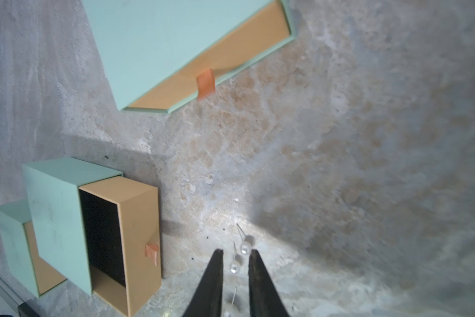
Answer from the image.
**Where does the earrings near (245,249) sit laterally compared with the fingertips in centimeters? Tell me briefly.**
Just about 0.4 cm right.

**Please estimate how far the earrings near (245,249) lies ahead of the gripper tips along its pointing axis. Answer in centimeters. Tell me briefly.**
Around 1.8 cm to go.

